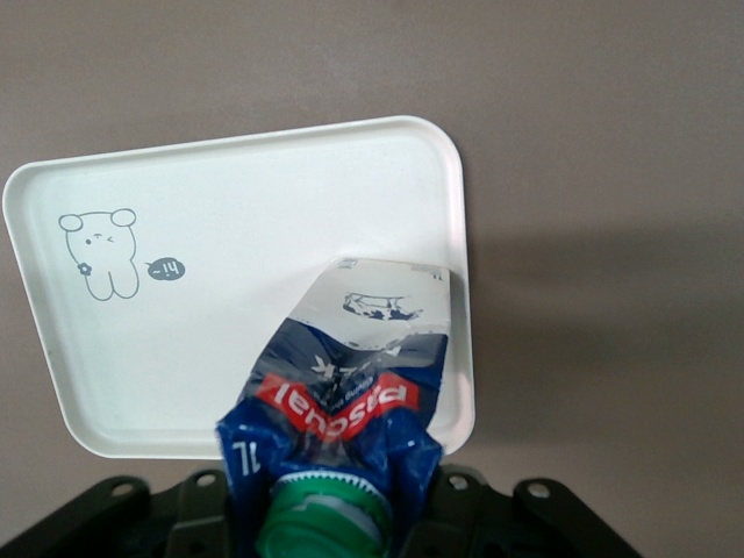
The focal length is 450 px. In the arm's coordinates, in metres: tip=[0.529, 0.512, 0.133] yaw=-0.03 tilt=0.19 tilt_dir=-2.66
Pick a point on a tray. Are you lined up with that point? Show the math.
Tray: at (209, 349)
Going straight down, the gripper lands at: (390, 328)
Error right in the image ≈ -0.129 m
Error up in the image ≈ -0.020 m
Image right, in the arm's axes = (cos(yaw), sin(yaw)) = (cos(-0.03), sin(-0.03)) = (1.000, -0.030)
Image up, in the arm's axes = (-sin(yaw), cos(yaw)) = (0.030, 1.000)
Move = error right * image right + error up * image up = -0.129 * (1.000, -0.030) + (-0.020) * (0.030, 1.000) = (-0.130, -0.016) m
Goal = tip + move = (0.529, 0.512) + (-0.130, -0.016) = (0.399, 0.496) m
Distance to move = sqrt((-0.130)^2 + (-0.016)^2) = 0.131 m
Lined up (within 0.02 m)? 0.131 >= 0.02, so no
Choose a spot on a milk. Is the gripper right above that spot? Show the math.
Milk: at (337, 390)
Going straight down, the gripper lands at: (390, 328)
Error right in the image ≈ 0.004 m
Error up in the image ≈ 0.033 m, after correcting for the viewing angle (in raw pixels, the point is below the landing spot)
Image right, in the arm's axes = (cos(yaw), sin(yaw)) = (cos(-0.03), sin(-0.03)) = (1.000, -0.030)
Image up, in the arm's axes = (-sin(yaw), cos(yaw)) = (0.030, 1.000)
Move = error right * image right + error up * image up = 0.004 * (1.000, -0.030) + 0.033 * (0.030, 1.000) = (0.005, 0.033) m
Goal = tip + move = (0.529, 0.512) + (0.005, 0.033) = (0.534, 0.545) m
Distance to move = sqrt(0.005^2 + 0.033^2) = 0.033 m
Lined up (within 0.02 m)? 0.033 >= 0.02, so no
